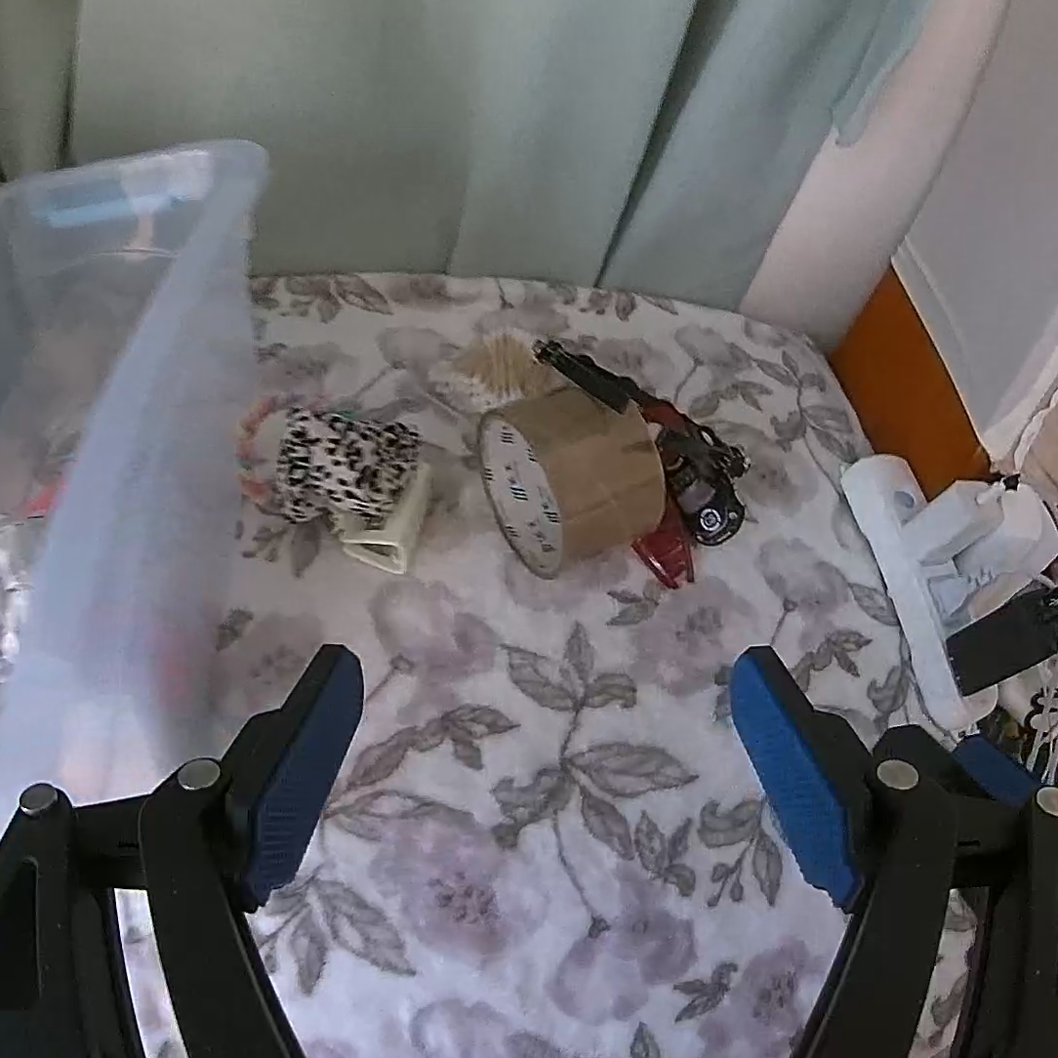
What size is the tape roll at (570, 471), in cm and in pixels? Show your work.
Real size ≈ 7.4 cm
Edge pixels: (542, 396), (602, 551)
Size in pixels = √((602 − 542)² + (551 − 396)²) = 166 px
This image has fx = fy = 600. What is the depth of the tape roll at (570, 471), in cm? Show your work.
Distance from the camera = focal length × real size / size in pixels = 600 × 7.4 / 166 = 26.7 cm
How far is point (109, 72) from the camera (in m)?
0.209
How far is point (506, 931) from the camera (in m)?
0.201
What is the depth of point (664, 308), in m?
0.450
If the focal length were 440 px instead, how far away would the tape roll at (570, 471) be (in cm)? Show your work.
Distance from the camera = focal length × real size / size in pixels = 440 × 7.4 / 166 = 19.6 cm
